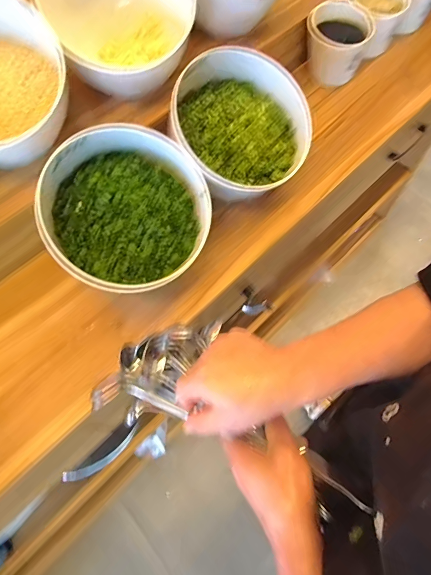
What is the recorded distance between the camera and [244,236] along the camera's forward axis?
597 millimetres

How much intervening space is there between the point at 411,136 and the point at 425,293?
64.9 centimetres

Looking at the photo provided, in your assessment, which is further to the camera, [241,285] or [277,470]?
[241,285]

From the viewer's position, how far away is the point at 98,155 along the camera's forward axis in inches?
19.56

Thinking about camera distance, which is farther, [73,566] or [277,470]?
[73,566]

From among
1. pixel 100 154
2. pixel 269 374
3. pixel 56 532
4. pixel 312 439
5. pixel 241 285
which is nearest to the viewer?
pixel 269 374

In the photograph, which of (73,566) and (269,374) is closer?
(269,374)

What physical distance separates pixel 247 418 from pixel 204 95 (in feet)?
1.598

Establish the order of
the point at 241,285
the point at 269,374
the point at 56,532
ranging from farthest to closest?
the point at 56,532 → the point at 241,285 → the point at 269,374

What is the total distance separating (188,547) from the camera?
1.126m

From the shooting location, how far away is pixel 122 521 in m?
1.156

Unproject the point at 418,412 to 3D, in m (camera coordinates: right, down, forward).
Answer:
(0.122, 0.075, 0.215)

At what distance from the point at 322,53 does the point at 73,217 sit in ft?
1.796

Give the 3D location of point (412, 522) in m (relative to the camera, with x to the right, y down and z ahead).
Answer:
(0.095, 0.113, 0.177)

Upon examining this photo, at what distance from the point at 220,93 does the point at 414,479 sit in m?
0.555

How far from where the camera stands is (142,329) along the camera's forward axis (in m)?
0.560

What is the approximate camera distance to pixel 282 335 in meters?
1.306

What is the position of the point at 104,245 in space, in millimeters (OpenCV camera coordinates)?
(-143, -56, 468)

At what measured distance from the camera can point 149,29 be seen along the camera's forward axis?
584mm

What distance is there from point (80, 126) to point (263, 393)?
22.55 inches

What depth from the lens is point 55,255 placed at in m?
0.430

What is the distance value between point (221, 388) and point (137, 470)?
3.436 ft

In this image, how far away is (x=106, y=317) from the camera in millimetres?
550
